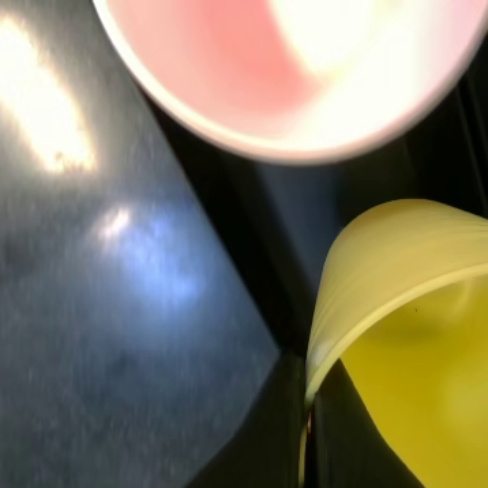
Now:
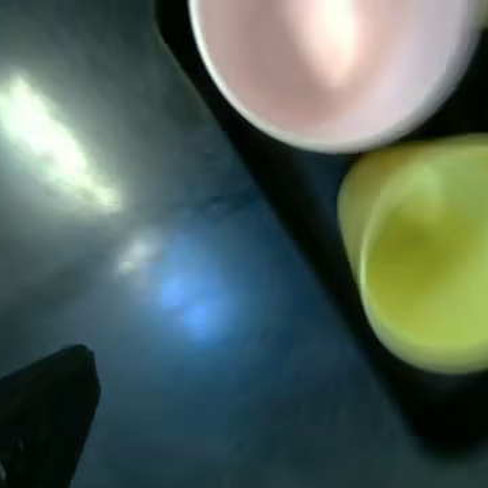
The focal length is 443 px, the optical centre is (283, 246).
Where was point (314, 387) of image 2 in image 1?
hidden
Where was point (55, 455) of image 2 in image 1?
on the gripper
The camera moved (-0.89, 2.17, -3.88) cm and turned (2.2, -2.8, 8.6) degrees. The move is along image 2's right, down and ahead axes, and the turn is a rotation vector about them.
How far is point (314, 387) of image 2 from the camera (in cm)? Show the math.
Match in image 1: hidden, so can't triangulate
Estimated depth ≈ 25.6 cm
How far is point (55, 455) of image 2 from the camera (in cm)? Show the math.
Match in image 1: it moves with the camera, so can't triangulate
Estimated depth ≈ 8.4 cm
